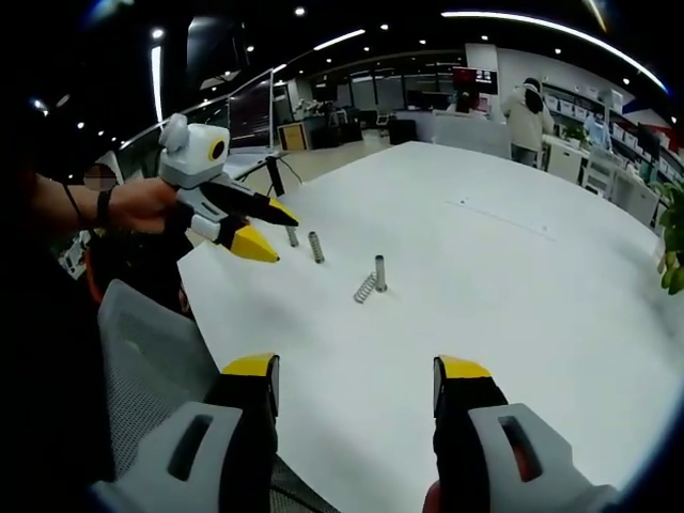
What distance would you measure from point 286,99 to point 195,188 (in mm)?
6041

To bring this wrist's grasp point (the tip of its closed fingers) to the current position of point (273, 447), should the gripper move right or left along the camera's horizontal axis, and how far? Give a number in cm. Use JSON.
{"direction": "left", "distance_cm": 3.5}

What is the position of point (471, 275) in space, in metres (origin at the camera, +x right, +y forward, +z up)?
(0.186, 0.313, -0.021)

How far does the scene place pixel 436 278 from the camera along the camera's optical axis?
322 mm

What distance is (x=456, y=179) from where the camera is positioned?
60.9 cm

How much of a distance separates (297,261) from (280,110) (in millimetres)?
5851

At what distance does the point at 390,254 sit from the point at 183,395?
0.373 meters

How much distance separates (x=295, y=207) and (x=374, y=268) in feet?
1.075

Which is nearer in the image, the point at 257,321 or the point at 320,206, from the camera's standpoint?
the point at 257,321

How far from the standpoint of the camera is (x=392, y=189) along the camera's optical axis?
0.584m

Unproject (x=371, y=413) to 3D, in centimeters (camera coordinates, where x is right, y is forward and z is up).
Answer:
(2.1, 19.3, -15.5)

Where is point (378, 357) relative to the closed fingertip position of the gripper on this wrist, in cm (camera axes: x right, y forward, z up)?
(2.8, 11.6, -4.9)

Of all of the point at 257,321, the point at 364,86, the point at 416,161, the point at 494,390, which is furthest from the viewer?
the point at 364,86

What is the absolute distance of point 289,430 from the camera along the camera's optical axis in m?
0.183

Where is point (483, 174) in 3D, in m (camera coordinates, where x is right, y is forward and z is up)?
(0.445, 0.627, 0.291)

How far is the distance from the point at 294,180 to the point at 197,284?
321.1cm

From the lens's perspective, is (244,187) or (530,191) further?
(530,191)

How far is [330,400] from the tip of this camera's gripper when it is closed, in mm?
123

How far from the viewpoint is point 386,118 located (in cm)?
450.3

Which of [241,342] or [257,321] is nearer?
[241,342]

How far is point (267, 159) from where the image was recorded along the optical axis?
0.514 metres

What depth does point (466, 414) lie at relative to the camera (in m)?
0.053

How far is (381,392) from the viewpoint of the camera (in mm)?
209

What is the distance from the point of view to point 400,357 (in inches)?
9.36

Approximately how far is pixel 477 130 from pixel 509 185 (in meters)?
0.664

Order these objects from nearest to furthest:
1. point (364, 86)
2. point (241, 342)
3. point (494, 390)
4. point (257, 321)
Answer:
point (494, 390)
point (241, 342)
point (257, 321)
point (364, 86)

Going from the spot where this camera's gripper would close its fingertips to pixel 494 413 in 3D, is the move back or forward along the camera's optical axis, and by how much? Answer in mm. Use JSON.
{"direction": "back", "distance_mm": 77}
